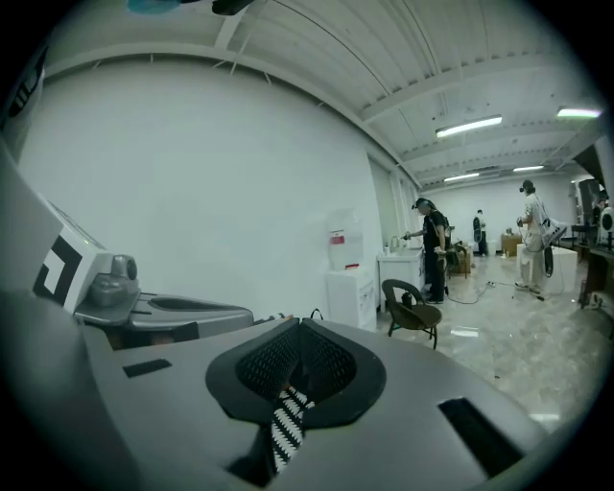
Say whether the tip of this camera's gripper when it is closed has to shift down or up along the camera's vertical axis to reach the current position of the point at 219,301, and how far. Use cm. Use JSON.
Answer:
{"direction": "down", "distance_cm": 27.2}

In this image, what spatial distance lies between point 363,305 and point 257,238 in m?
0.89

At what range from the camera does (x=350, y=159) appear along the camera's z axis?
1628 millimetres

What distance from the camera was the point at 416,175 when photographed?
3606mm

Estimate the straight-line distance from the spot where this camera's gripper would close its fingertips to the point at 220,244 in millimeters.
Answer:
812

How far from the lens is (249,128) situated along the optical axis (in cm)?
89.6

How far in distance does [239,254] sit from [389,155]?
11.546ft

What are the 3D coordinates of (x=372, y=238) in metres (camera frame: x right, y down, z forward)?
(0.873, -0.081, 1.753)

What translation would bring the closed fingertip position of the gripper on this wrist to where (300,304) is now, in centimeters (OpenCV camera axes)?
(-1.9, 40.0, 94.7)

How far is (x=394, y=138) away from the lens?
219.5 cm

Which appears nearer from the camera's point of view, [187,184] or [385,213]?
[187,184]

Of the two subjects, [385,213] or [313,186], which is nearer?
[313,186]

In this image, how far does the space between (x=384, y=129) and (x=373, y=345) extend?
314.4 centimetres

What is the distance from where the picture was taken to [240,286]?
2.670ft

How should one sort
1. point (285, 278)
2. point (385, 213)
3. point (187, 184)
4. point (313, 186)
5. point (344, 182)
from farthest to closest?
point (385, 213)
point (344, 182)
point (313, 186)
point (285, 278)
point (187, 184)

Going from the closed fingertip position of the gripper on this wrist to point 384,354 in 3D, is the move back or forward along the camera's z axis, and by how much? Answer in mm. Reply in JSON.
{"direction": "back", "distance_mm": 54}

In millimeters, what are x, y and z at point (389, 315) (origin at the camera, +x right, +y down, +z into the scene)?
(1159, 963, 1712)

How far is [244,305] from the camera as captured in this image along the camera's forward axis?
0.81 meters

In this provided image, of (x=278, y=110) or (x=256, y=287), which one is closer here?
(x=256, y=287)

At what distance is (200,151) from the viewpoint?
70.0cm

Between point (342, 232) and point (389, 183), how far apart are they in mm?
2703

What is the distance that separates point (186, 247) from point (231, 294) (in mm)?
365

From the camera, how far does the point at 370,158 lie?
7.671 feet

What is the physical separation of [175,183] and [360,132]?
8.448 ft

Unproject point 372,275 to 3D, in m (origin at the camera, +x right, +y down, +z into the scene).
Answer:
(0.548, 0.249, 1.089)

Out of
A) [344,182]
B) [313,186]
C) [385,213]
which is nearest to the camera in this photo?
[313,186]

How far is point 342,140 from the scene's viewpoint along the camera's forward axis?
1.59m
